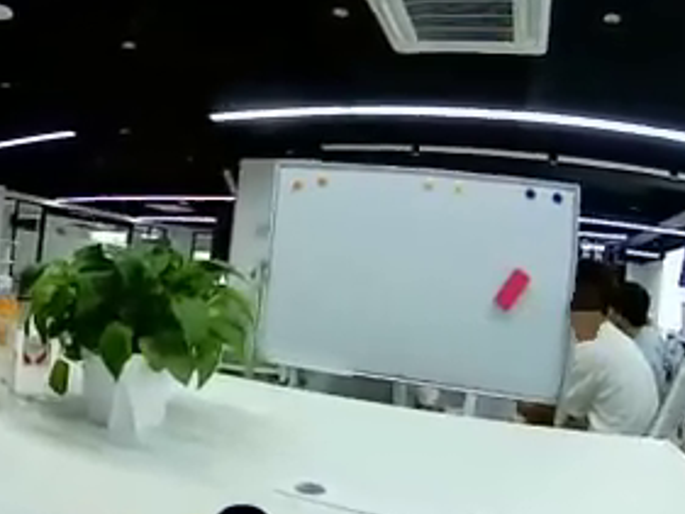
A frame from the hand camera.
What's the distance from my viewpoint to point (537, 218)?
136 cm

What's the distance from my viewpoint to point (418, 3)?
244 cm

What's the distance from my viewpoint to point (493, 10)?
241 cm

